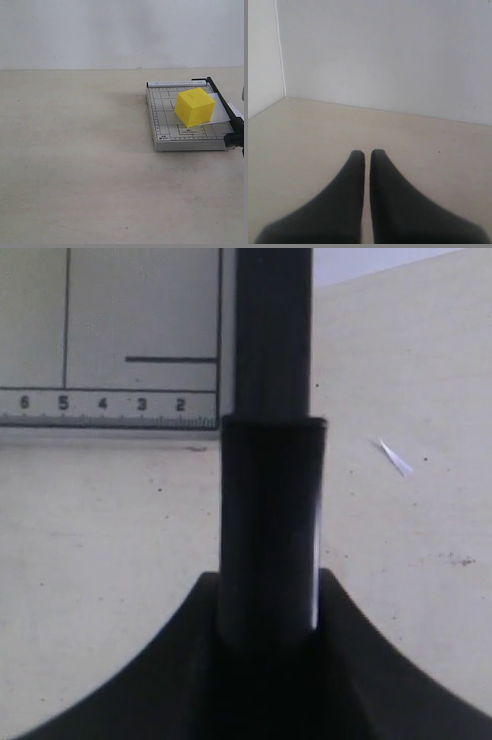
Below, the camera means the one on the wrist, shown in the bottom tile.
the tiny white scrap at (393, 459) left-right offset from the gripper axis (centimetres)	4.3 to the right
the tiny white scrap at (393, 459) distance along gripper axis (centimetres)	5.2
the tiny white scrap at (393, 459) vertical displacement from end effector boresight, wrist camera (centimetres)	1.8 up
